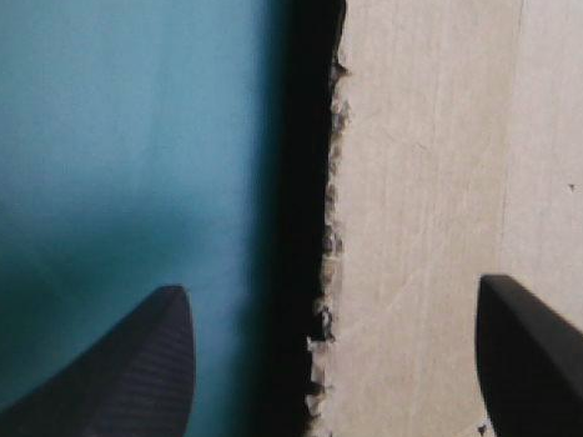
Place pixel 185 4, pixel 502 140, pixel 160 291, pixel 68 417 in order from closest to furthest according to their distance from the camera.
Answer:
pixel 68 417
pixel 160 291
pixel 185 4
pixel 502 140

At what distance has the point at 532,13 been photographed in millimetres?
239

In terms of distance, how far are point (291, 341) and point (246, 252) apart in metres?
0.032

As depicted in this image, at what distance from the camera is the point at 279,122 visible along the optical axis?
183 millimetres

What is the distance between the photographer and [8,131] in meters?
0.148

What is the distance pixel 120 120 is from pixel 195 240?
39 mm

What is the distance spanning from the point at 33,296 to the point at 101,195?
2.9cm

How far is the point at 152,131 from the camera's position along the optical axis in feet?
0.540

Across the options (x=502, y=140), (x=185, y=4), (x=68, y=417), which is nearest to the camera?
(x=68, y=417)

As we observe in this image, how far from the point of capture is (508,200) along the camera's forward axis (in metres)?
0.248

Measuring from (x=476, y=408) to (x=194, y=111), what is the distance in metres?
0.157

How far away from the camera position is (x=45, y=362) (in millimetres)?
160

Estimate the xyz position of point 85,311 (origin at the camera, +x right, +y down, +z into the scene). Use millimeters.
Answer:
(-52, 23, 165)

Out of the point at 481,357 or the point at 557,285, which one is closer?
the point at 481,357

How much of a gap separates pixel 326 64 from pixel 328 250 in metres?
0.058

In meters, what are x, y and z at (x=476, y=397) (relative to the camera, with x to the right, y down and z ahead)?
(0.070, 0.068, 0.239)

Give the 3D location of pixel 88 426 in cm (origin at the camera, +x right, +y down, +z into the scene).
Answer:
(-2.4, 2.4, 7.7)

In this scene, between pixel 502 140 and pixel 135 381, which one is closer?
pixel 135 381

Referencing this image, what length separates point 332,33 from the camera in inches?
7.45

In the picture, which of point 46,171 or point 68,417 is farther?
point 46,171

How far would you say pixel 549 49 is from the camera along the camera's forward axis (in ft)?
0.810

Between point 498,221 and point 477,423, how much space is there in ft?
0.255

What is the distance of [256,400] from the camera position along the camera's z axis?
7.50 inches
